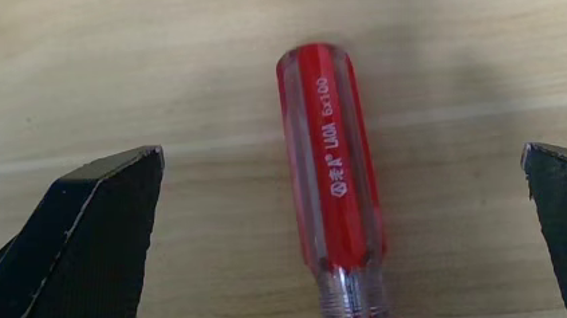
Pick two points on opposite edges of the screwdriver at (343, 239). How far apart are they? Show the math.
Physical size ≈ 2.1 cm
Endpoints: (300, 246), (384, 233)
Size in pixels = √((384 − 300)² + (246 − 233)²) = 85 px
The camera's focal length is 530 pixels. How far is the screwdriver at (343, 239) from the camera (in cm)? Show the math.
Depth = focal length × physical size / size in pixels = 530 × 2.1 / 85 = 13.1 cm
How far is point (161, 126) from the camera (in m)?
0.156
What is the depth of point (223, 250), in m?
0.141
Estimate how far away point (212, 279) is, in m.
0.138
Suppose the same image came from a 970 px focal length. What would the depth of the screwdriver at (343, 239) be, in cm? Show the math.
Depth = focal length × physical size / size in pixels = 970 × 2.1 / 85 = 24.0 cm
